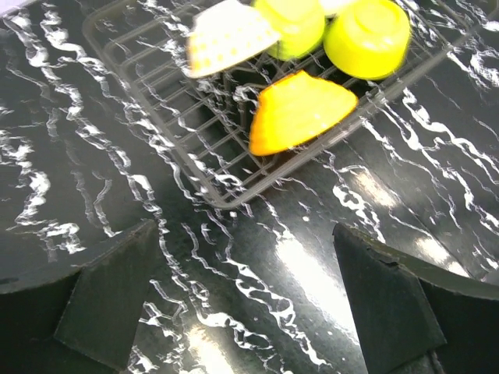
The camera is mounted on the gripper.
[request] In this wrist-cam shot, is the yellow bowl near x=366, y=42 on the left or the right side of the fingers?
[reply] Right
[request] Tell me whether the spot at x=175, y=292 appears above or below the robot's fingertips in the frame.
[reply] Below
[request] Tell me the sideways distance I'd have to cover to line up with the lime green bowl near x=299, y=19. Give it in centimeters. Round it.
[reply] 6 cm to the right
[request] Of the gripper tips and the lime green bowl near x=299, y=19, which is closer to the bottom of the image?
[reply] The gripper tips
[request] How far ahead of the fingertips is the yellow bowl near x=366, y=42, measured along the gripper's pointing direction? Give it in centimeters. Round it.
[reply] 30 cm
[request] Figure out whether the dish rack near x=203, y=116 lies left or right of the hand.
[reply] Left
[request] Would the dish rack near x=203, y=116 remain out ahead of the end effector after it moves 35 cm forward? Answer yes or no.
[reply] No
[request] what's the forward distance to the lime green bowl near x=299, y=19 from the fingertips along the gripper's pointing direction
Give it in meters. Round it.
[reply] 0.33 m
